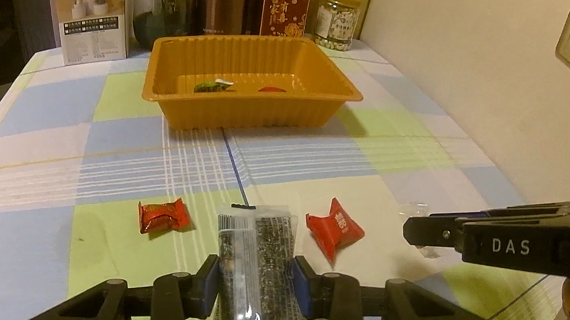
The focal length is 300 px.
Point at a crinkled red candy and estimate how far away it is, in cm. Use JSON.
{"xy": [163, 215], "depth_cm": 26.0}
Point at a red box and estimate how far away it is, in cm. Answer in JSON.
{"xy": [286, 5], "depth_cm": 55.1}
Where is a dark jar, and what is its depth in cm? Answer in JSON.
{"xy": [163, 13], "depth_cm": 48.0}
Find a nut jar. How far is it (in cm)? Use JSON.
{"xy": [336, 25], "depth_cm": 60.7}
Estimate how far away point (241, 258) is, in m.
0.15
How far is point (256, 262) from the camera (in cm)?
14.7
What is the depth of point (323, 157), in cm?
36.9
